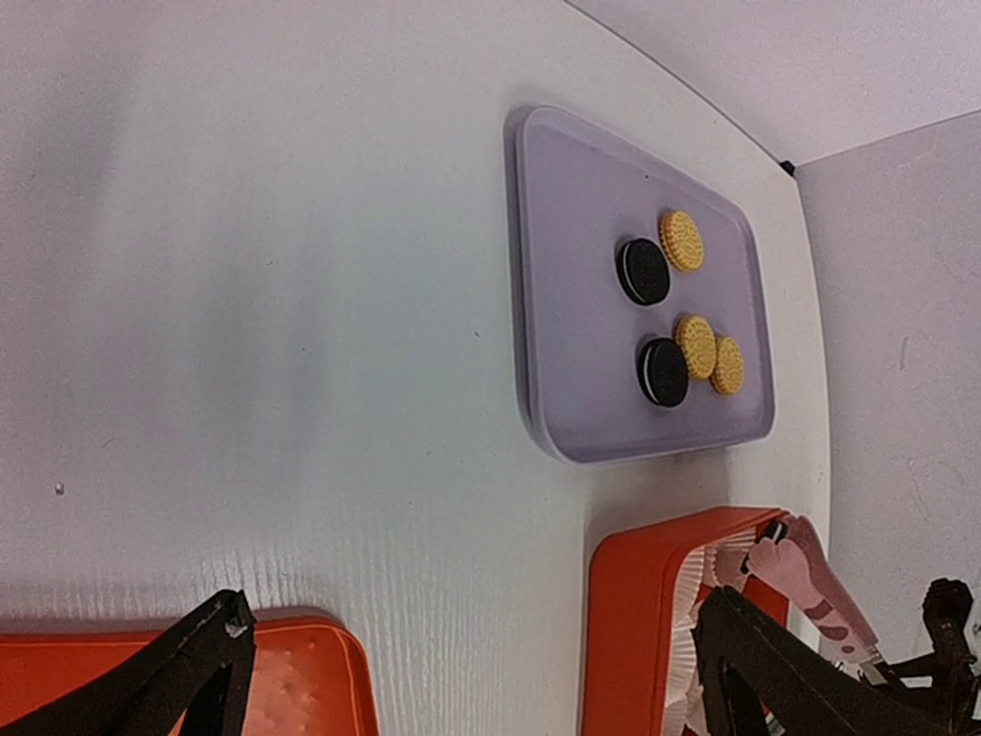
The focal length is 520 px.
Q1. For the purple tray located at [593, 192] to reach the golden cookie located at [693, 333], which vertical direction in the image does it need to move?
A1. down

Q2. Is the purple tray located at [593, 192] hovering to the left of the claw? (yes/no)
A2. no

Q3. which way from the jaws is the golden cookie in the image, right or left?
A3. right

